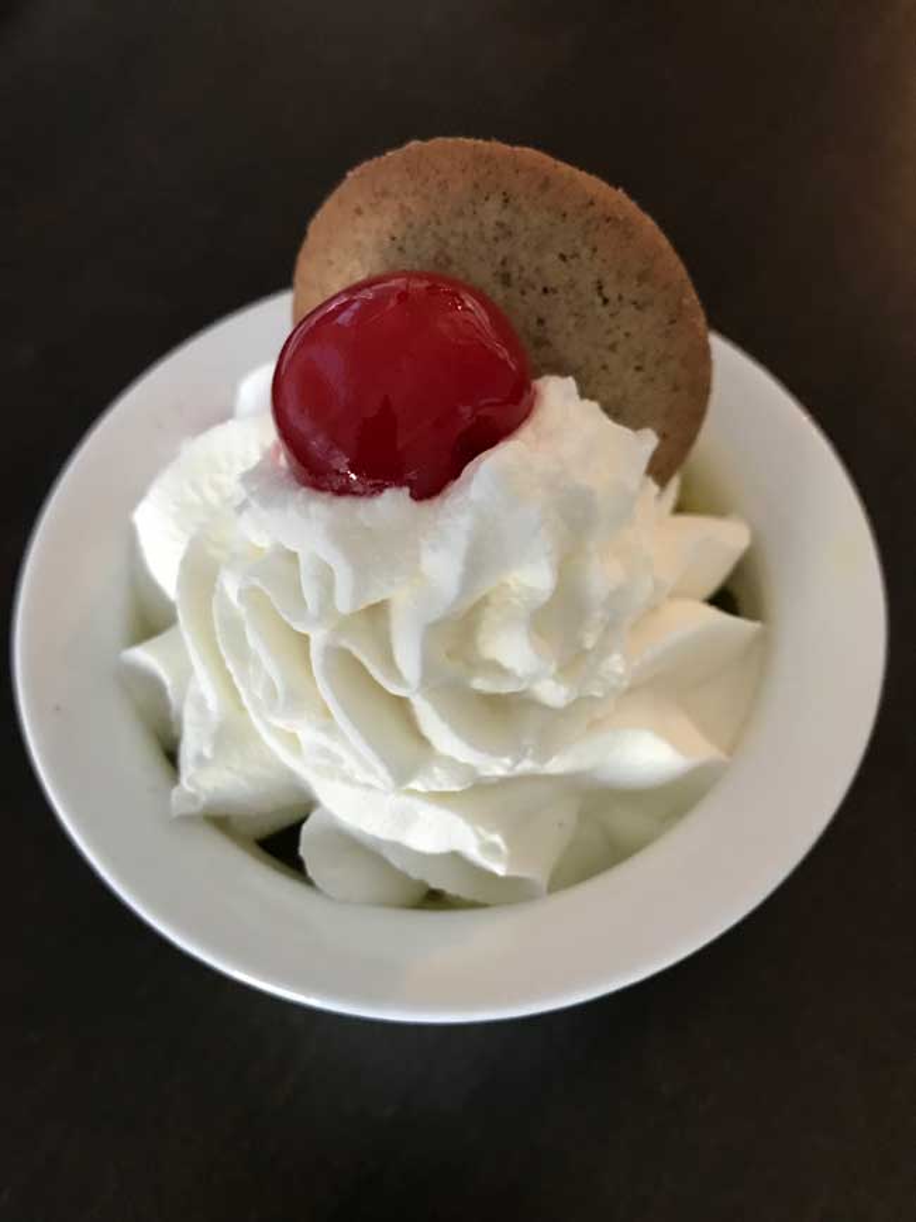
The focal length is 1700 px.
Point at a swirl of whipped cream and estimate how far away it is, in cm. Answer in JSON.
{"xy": [443, 653], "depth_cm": 20.1}
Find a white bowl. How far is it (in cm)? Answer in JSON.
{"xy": [479, 942], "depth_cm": 20.1}
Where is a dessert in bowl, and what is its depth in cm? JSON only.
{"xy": [482, 677], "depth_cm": 20.4}
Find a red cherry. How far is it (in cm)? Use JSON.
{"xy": [399, 385], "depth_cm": 18.1}
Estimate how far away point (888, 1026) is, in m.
0.224
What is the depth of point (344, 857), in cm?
21.3
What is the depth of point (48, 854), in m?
0.246
